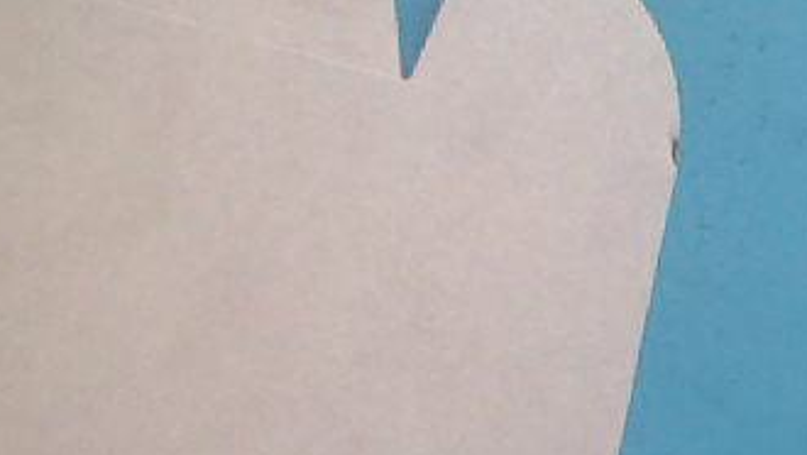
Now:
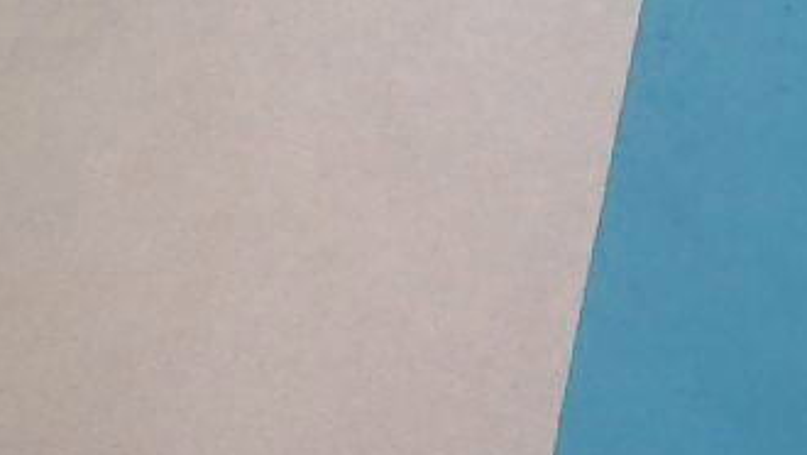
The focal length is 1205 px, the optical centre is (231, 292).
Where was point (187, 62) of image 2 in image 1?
[228, 250]
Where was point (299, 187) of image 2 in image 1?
[332, 374]
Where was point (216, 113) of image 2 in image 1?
[254, 300]
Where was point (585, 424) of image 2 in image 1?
out of view
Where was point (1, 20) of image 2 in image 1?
[54, 206]
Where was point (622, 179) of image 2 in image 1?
[649, 378]
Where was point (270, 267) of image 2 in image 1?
[301, 454]
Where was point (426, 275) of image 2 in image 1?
out of view
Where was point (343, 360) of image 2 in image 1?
out of view
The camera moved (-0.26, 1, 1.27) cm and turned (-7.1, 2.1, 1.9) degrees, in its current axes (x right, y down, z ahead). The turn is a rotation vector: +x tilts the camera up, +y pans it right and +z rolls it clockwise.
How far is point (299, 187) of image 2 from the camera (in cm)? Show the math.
Match in image 1: (332, 374)
Lens distortion: small
Corrected for the turn = (332, 374) rotated by (7.1, -2.1, -1.9) degrees = (288, 222)
Shift in y = 222 - 187 = 35 px
Pixels from centre = 222 - 292 = -70 px
Depth = (focal length * move down - pixels from centre * move ahead) / shift = (1205 * 1 - (-70) * 1.27) / 35 = (1205 - (-88.9)) / 35 = 1293.9 / 35 = 37.0 cm
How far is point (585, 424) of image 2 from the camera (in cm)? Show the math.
Match in image 1: out of view, so can't triangulate
Depth ≈ 34.3 cm
